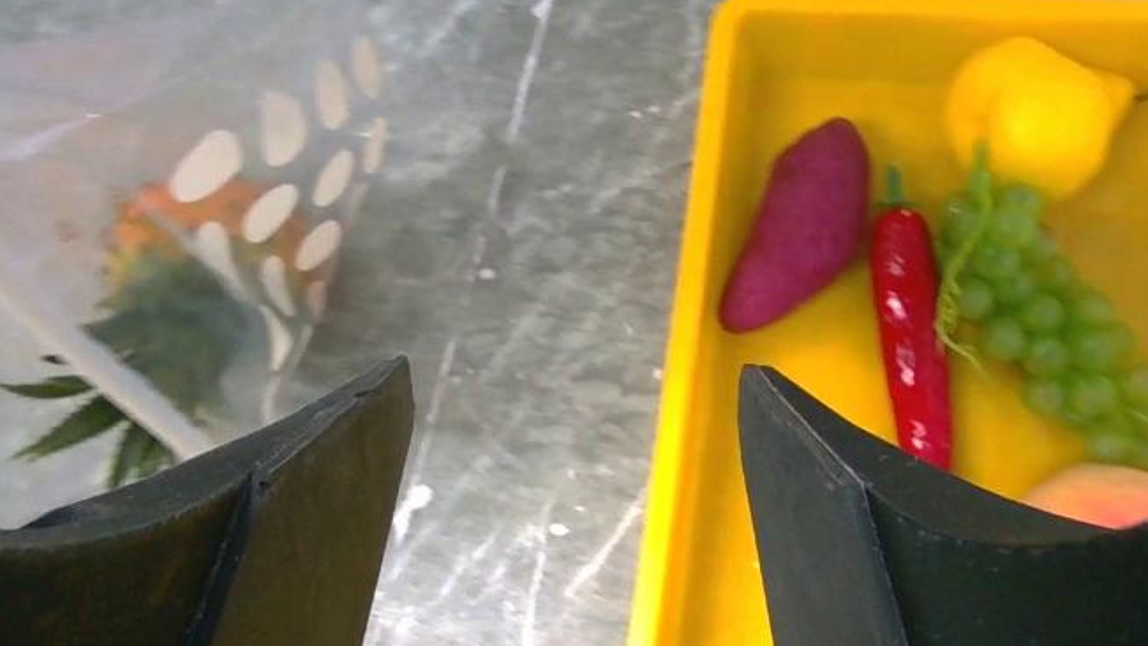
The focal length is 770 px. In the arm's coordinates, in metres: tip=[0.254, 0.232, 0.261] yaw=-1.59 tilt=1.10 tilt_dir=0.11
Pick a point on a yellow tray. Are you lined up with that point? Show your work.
Yellow tray: at (672, 447)
Spot straight below the gripper: (703, 419)
Gap right in the image ≈ -0.012 m
Gap up in the image ≈ -0.012 m
Image right, in the arm's axes = (cos(yaw), sin(yaw)) = (cos(-1.59), sin(-1.59)) = (-0.019, -1.000)
Image up, in the arm's axes = (-sin(yaw), cos(yaw)) = (1.000, -0.019)
Move = gap right × image right + gap up × image up = -0.012 × (-0.019, -1.000) + (-0.012) × (1.000, -0.019) = (-0.012, 0.012) m
Goal = tip + move = (0.254, 0.232) + (-0.012, 0.012) = (0.242, 0.244) m
Length of the move = √((-0.012)² + 0.012²) = 0.017 m
Lined up (within 0.02 m)? 0.017 < 0.02, so yes
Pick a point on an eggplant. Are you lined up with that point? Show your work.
Eggplant: at (801, 225)
Spot straight below the gripper: (703, 419)
Gap right in the image ≈ 0.046 m
Gap up in the image ≈ 0.087 m
Image right, in the arm's axes = (cos(yaw), sin(yaw)) = (cos(-1.59), sin(-1.59)) = (-0.019, -1.000)
Image up, in the arm's axes = (-sin(yaw), cos(yaw)) = (1.000, -0.019)
Move = gap right × image right + gap up × image up = 0.046 × (-0.019, -1.000) + 0.087 × (1.000, -0.019) = (0.086, -0.048) m
Goal = tip + move = (0.254, 0.232) + (0.086, -0.048) = (0.340, 0.184) m
Length of the move = √(0.086² + (-0.048)²) = 0.098 m
Lined up (within 0.02 m)? 0.098 ≥ 0.02, so no
